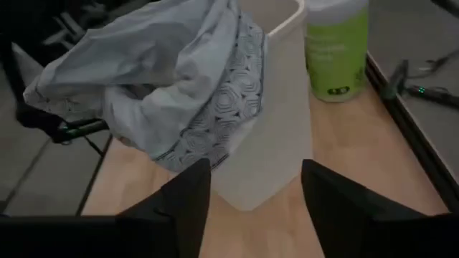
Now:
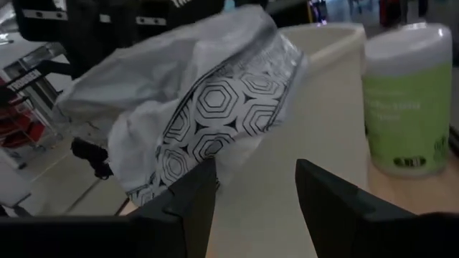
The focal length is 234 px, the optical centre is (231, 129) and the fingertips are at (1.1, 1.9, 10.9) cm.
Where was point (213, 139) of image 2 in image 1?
[226, 124]
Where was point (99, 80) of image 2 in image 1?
[77, 62]
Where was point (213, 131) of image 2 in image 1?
[226, 120]
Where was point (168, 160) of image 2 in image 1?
[192, 138]
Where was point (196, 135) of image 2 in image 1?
[216, 123]
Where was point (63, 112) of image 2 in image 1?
[43, 94]
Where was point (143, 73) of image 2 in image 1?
[122, 52]
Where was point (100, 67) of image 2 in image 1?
[75, 49]
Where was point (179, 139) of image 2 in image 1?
[202, 126]
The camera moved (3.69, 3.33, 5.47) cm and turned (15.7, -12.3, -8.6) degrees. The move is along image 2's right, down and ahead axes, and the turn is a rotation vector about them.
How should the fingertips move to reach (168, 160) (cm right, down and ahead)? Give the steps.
Match in image 1: (192, 138)
Lens distortion: small
Corrected for the turn = (192, 138) rotated by (-15.7, 12.3, 8.6) degrees = (236, 202)
Disparity in x = 236 - 168 = 68 px
Pixels from centre = 236 - 231 = 5 px
Depth = (focal length × move right - pixels from centre × move ahead) / disparity = (234 × 3.69 - 5 × 5.47) / 68 = (863.46 - 27.35) / 68 = 836.11 / 68 = 12.3 cm
Right of the camera = (x - centre x) × depth / focal length = (168 - 231) × 12.3 / 234 = -3.3 cm
Down from the camera = (y - centre y) × depth / focal length = (160 - 129) × 12.3 / 234 = 1.6 cm
Offset = (right, down, depth) - fingertips = (-3.3, 1.6, 12.3) - (1.1, 1.9, 10.9) = (-4.4, -0.3, 1.4) cm
Between the fingers? maybe
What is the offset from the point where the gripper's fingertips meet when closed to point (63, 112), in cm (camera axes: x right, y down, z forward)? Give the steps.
Match in image 1: (43, 94)
Lens distortion: small
Corrected for the turn = (43, 94) rotated by (-15.7, 12.3, 8.6) degrees = (118, 138)
Disparity in x = 118 - 63 = 55 px
Pixels from centre = 118 - 231 = -113 px
Depth = (focal length × move right - pixels from centre × move ahead) / disparity = (234 × 3.69 - (-113) × 5.47) / 55 = (863.46 - (-618.11)) / 55 = 1481.57 / 55 = 26.9 cm
Right of the camera ≈ -19.6 cm
Down from the camera ≈ -2.1 cm
Offset = (right, down, depth) - fingertips = (-19.6, -2.1, 26.9) - (1.1, 1.9, 10.9) = (-20.7, -4.0, 16.0) cm
Between the fingers? no
